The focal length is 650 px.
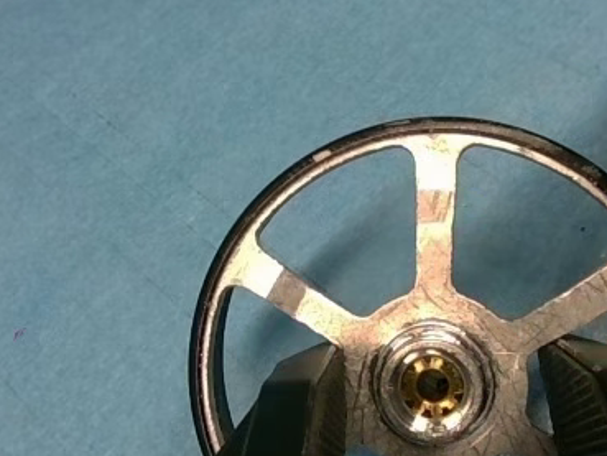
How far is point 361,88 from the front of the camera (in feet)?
0.57

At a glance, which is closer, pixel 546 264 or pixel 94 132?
pixel 546 264

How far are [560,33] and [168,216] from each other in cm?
11.2

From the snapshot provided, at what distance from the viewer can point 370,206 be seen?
154 millimetres

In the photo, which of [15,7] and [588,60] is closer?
[588,60]

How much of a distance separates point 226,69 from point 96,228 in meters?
0.06

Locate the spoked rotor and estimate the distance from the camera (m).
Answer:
(438,367), 0.095 m

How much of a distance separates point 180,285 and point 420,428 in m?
0.08

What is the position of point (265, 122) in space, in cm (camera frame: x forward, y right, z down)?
(17.5, -0.9, -2.7)

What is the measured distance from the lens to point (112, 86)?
0.20 metres

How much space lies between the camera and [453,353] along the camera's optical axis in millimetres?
94

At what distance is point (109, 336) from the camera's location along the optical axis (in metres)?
0.15

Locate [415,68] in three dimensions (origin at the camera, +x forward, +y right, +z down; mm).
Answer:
(173, 30, -42)

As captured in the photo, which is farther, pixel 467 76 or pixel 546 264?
pixel 467 76

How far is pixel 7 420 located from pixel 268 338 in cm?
6.1

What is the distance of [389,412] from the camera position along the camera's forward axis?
0.314 ft

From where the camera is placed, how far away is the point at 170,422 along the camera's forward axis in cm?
14.0

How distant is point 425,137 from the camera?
0.330ft
